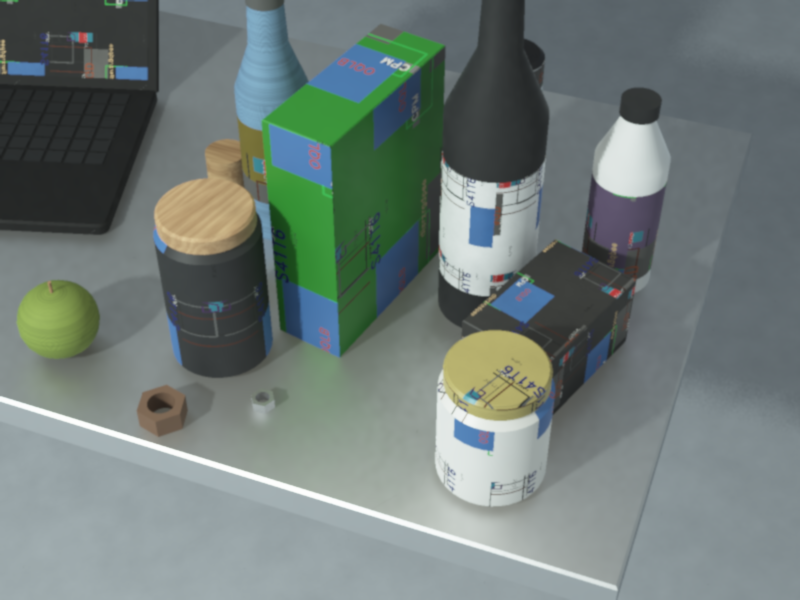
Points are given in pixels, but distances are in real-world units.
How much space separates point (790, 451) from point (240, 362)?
1.11 meters

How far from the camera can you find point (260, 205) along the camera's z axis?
3.503 ft

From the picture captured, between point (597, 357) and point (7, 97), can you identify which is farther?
point (7, 97)

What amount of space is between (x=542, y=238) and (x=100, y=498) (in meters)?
0.92

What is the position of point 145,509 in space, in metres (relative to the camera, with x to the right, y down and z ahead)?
(-0.349, 0.287, 1.744)

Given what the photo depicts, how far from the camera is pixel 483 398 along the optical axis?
0.82m

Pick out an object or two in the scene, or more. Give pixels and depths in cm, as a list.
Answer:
- nut [158,402]: 94.4 cm

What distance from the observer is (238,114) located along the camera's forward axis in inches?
40.20

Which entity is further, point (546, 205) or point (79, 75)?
point (79, 75)

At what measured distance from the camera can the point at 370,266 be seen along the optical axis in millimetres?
973

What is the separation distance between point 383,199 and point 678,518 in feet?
3.13

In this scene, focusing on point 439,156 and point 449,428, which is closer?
point 449,428

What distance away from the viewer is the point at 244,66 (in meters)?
0.99

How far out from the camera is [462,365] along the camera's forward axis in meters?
0.84

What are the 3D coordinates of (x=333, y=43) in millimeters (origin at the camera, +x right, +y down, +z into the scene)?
(-137, -527, 2611)

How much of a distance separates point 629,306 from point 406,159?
0.20 m

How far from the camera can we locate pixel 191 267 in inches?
34.98

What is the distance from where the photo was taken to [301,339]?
3.285 ft
